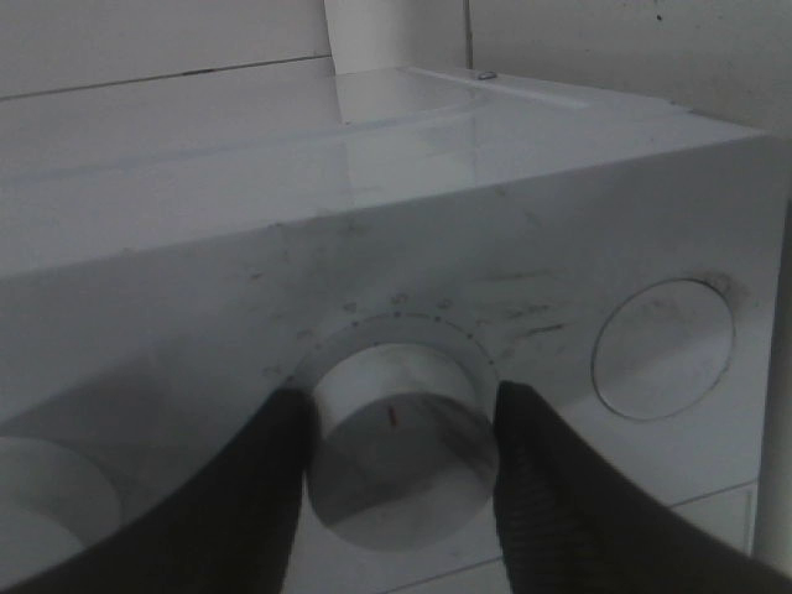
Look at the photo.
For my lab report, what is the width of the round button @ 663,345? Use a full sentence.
The round button @ 663,345 is roughly 3.4 centimeters across.
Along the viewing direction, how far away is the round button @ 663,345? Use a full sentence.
Measured from the camera, the round button @ 663,345 is 13.7 centimeters away.
